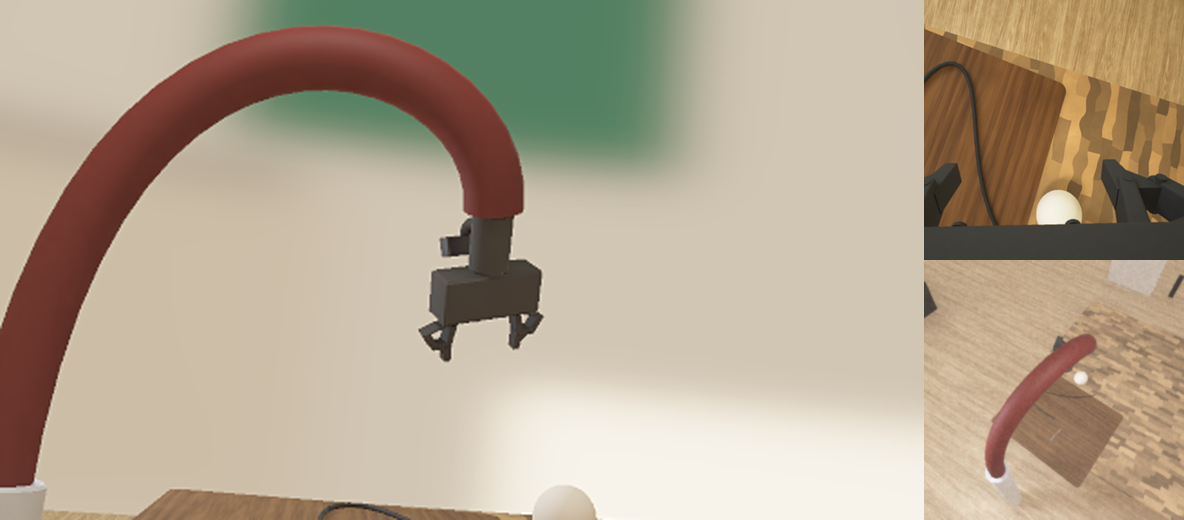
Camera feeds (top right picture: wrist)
nearer of the ball at (1058, 208) and point (1143, 1)	the ball at (1058, 208)
point (1078, 84) distance to camera	334 millimetres
closest to lens, point (1053, 116) or point (1106, 45)	point (1053, 116)
point (1015, 30) observed depth	1125 millimetres
measured depth of point (1012, 35)	1119 millimetres
